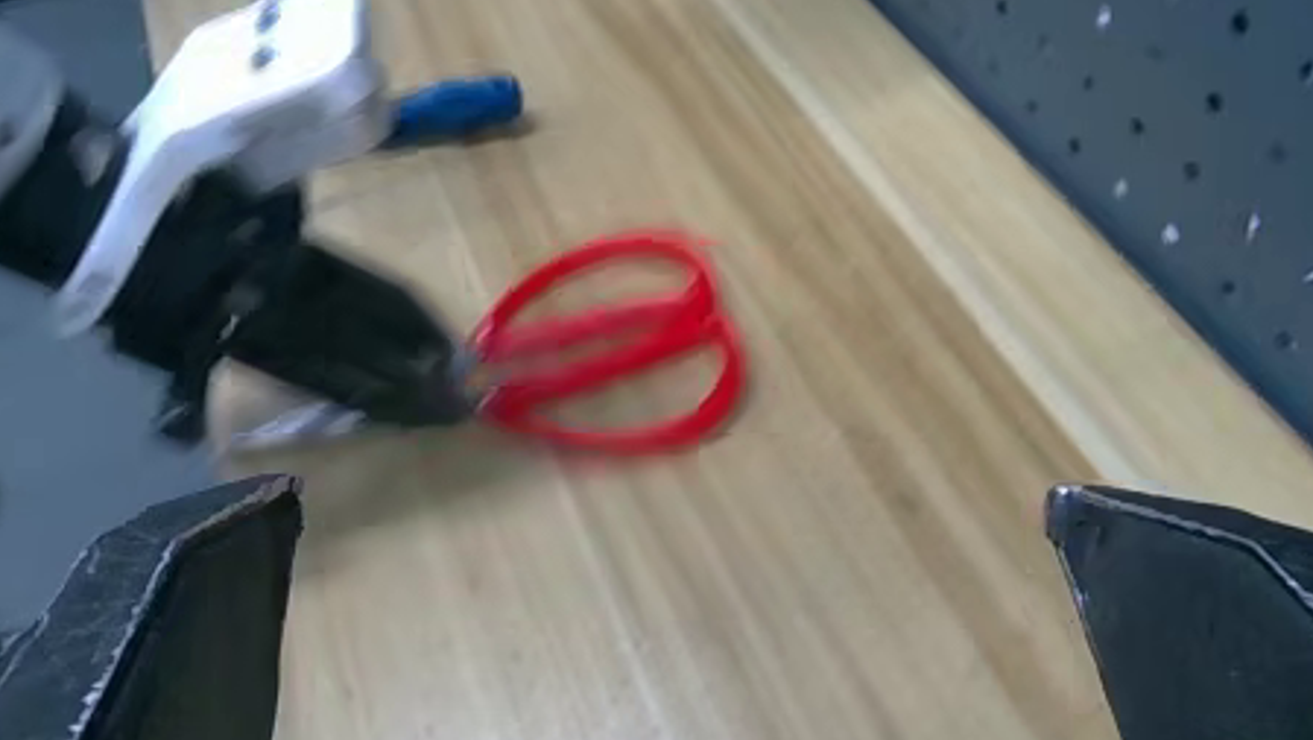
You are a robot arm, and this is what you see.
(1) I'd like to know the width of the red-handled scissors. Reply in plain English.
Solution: Looks like 0.075 meters.
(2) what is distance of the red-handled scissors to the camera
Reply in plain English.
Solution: Around 0.350 meters.
